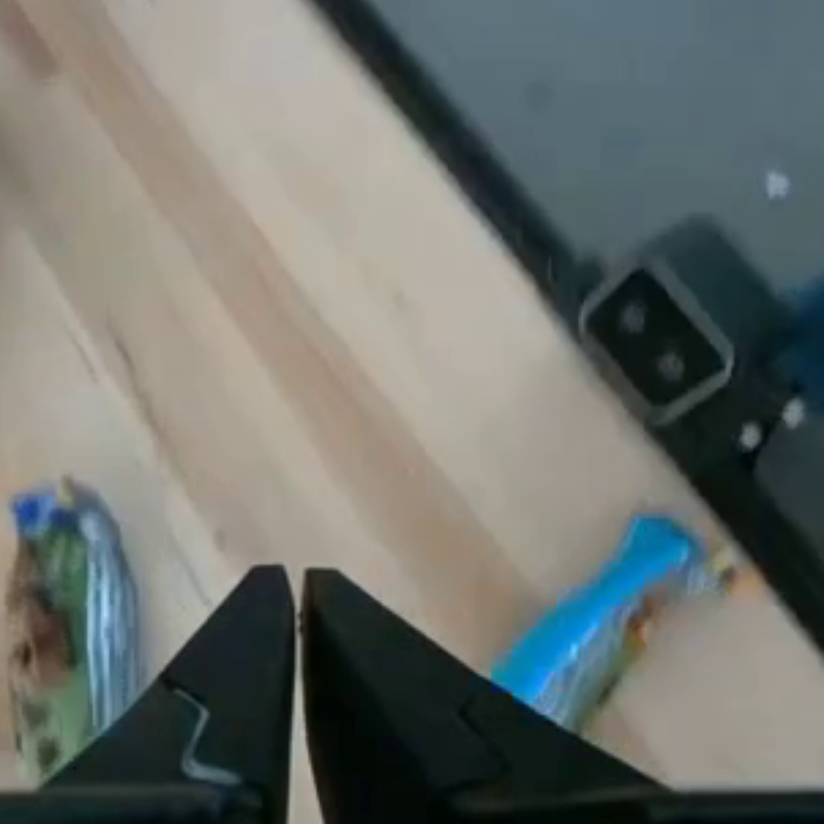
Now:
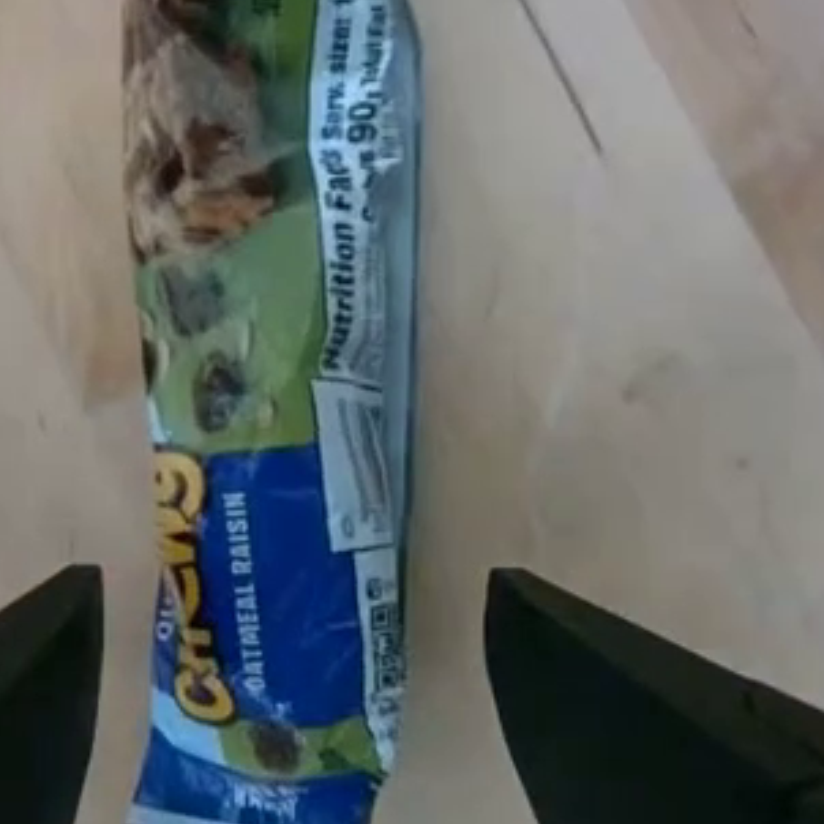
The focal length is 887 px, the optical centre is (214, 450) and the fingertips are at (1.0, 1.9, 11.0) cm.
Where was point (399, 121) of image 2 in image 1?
[127, 628]
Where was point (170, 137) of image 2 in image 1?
[26, 642]
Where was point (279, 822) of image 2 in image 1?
out of view
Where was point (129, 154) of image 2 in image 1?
[9, 648]
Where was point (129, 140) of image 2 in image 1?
[9, 642]
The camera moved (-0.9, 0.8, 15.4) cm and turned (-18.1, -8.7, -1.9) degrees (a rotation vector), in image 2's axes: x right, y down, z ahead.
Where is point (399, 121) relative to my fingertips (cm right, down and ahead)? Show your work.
Match in image 1: (127, 628)
Lens distortion: small
Without the rotation = (127, 628) rotated by (18.1, 8.7, 1.9) degrees = (262, 344)
Parallax in y = 344 - 121 = 223 px
Pixels from centre = 344 - 450 = -106 px
Depth = (focal length × move down - pixels from centre × move ahead) / parallax = (887 × 0.8 - (-106) × 15.4) / 223 = (709.6 - (-1632.4)) / 223 = 2342 / 223 = 10.5 cm
Right of the camera = (x - centre x) × depth / focal length = (399 - 214) × 10.5 / 887 = 2.2 cm
Down from the camera = (y - centre y) × depth / focal length = (121 - 450) × 10.5 / 887 = -3.9 cm
Offset = (right, down, depth) - fingertips = (2.2, -3.9, 10.5) - (1.0, 1.9, 11.0) = (1.2, -5.8, -0.5) cm
Would closing now pinch that exact spot? no
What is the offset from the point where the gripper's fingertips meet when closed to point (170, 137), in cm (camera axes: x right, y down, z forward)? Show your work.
Match in image 1: (26, 642)
Lens distortion: small
Without the rotation = (26, 642) rotated by (18.1, 8.7, 1.9) degrees = (165, 353)
Parallax in y = 353 - 137 = 216 px
Pixels from centre = 353 - 450 = -97 px
Depth = (focal length × move down - pixels from centre × move ahead) / parallax = (887 × 0.8 - (-97) × 15.4) / 216 = (709.6 - (-1493.8)) / 216 = 2203.4 / 216 = 10.2 cm
Right of the camera = (x - centre x) × depth / focal length = (170 - 214) × 10.2 / 887 = -0.5 cm
Down from the camera = (y - centre y) × depth / focal length = (137 - 450) × 10.2 / 887 = -3.6 cm
Offset = (right, down, depth) - fingertips = (-0.5, -3.6, 10.2) - (1.0, 1.9, 11.0) = (-1.5, -5.5, -0.8) cm
Would closing now pinch that exact spot? no
